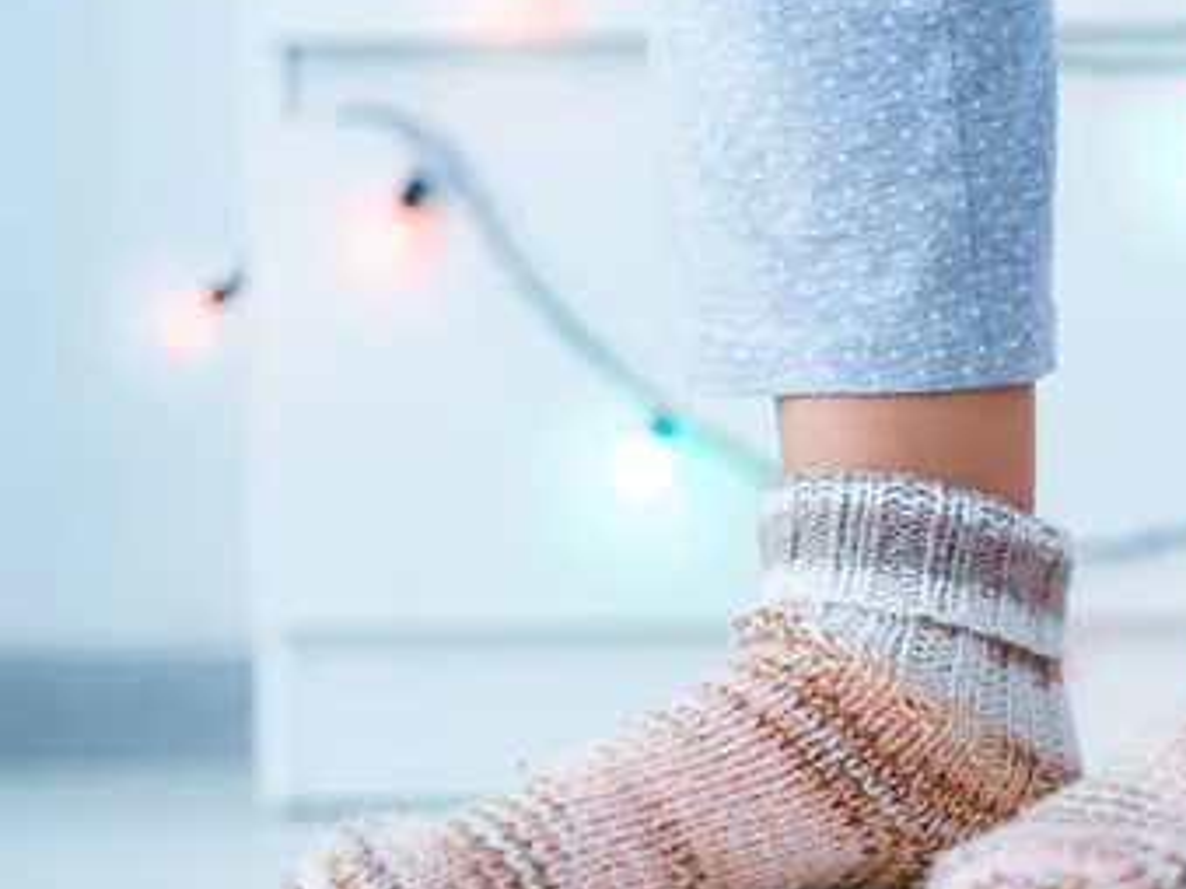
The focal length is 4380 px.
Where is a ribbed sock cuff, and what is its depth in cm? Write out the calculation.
Pixel: (914, 554)
Opposite edges: (760, 519), (1068, 589)
Apparent size = sqrt((1068 - 760)**2 + (589 - 519)**2) = 316 px
True size ~ 9.6 cm
Distance from the camera = focal length * true size / apparent size = 4380 * 9.6 / 316 = 133.1 cm
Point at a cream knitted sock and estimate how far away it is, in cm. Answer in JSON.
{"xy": [767, 740], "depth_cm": 131.4}
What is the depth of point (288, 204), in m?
1.860
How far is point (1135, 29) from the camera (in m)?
1.819
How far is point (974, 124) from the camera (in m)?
1.333
